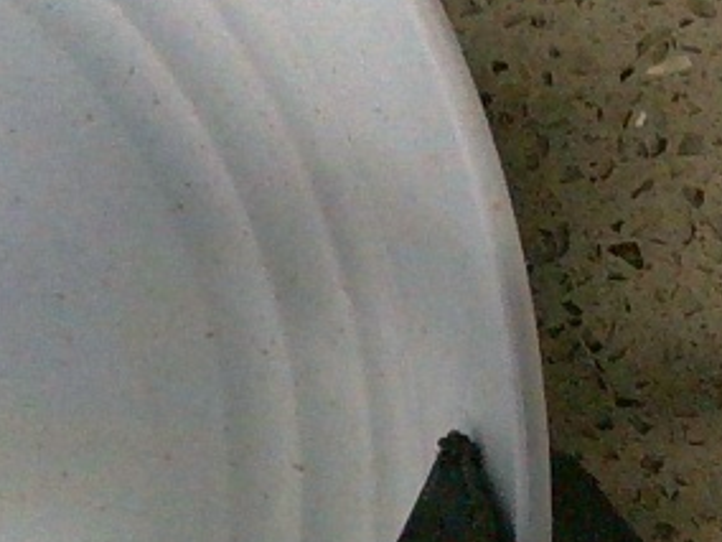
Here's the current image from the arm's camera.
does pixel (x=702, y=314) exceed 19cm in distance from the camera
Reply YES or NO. NO
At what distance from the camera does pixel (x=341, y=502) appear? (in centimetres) 11.4cm
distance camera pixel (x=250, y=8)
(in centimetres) 11.1cm
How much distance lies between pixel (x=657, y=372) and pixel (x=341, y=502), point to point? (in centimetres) 3.9cm
